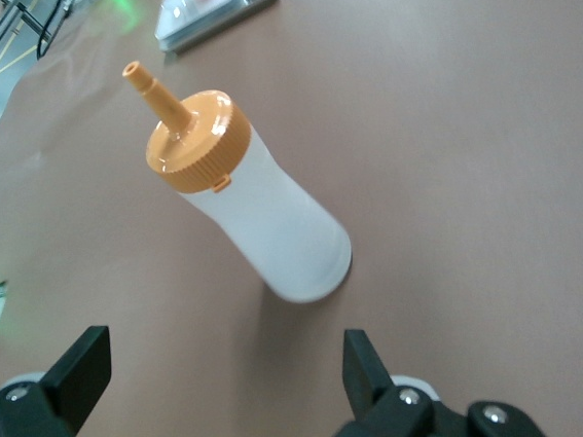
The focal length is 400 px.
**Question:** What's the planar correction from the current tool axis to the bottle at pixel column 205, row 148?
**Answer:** Left 1.2 centimetres, up 7.7 centimetres.

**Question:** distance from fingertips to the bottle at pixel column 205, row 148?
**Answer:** About 8.2 centimetres.

